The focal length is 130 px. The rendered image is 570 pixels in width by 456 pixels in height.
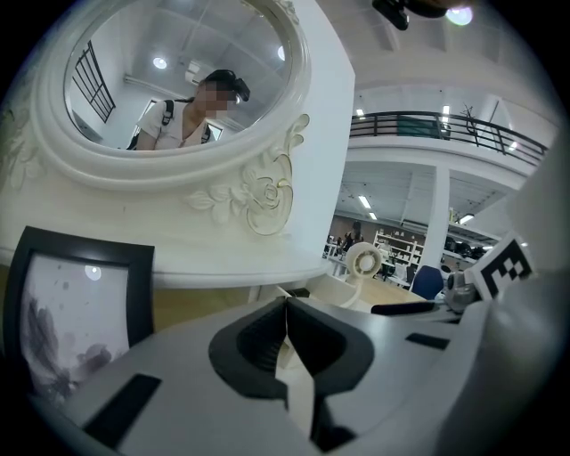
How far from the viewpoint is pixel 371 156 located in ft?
6.74

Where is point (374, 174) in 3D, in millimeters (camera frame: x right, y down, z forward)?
(2097, -1265, 2617)

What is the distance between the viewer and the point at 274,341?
0.269ft

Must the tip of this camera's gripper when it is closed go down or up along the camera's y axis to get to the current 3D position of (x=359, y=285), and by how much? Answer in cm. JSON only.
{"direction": "down", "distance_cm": 6.6}

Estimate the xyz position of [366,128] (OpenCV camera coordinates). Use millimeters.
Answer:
(1842, -2230, 2281)

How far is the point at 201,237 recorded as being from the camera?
19.2 cm

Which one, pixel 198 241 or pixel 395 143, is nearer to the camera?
pixel 198 241

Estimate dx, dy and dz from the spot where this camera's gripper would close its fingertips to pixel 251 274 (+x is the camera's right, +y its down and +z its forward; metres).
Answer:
(-0.040, -0.007, 0.018)

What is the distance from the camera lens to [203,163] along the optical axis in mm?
157

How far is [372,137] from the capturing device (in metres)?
1.99

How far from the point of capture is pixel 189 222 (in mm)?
174

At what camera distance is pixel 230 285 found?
111 mm

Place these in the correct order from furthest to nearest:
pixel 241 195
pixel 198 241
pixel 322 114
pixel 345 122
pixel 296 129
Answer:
1. pixel 345 122
2. pixel 322 114
3. pixel 296 129
4. pixel 241 195
5. pixel 198 241

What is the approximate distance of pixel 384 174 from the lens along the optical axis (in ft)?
7.96

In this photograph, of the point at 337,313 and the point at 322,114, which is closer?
the point at 337,313

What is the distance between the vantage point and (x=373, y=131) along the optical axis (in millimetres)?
2173

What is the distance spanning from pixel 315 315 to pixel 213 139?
0.25 metres

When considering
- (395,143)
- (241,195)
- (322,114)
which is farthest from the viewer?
(395,143)

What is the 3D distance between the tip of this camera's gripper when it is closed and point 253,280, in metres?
0.04

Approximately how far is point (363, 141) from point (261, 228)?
2.99m

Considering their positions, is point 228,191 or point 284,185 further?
point 284,185

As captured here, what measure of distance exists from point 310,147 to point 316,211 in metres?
0.21

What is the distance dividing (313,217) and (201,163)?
373 mm

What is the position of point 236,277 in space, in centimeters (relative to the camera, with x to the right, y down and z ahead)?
(-4.3, 4.5, 11.6)

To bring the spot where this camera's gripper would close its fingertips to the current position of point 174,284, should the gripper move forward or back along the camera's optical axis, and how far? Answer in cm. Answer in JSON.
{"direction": "back", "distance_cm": 3.1}

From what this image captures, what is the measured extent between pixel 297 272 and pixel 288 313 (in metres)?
0.08
